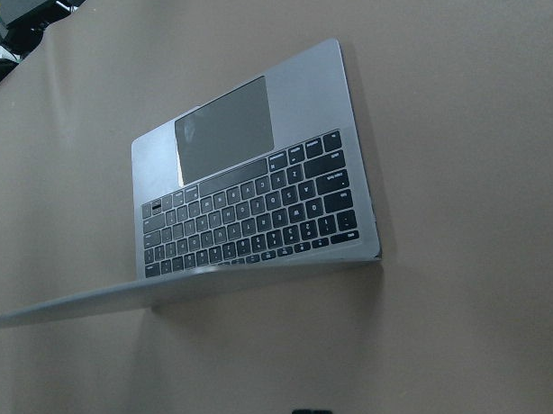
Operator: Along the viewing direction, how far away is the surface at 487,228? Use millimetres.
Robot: 305 mm
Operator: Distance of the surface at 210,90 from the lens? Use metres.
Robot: 0.492 m
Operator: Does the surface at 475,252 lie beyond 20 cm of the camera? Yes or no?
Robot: yes
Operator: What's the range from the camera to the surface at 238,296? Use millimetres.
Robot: 425 mm
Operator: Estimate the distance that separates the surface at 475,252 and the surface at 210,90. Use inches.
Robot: 13.3 in
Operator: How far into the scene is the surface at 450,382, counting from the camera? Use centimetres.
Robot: 30.4 cm
